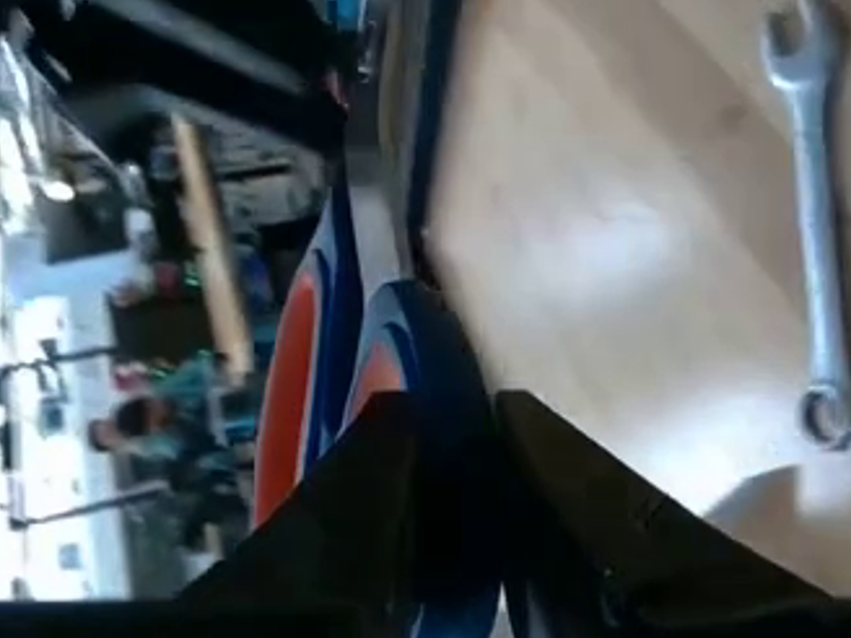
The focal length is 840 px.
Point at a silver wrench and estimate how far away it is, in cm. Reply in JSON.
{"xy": [803, 63], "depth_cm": 25.0}
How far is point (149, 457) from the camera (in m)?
3.894
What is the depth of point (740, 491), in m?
0.324
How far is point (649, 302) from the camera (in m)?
0.362
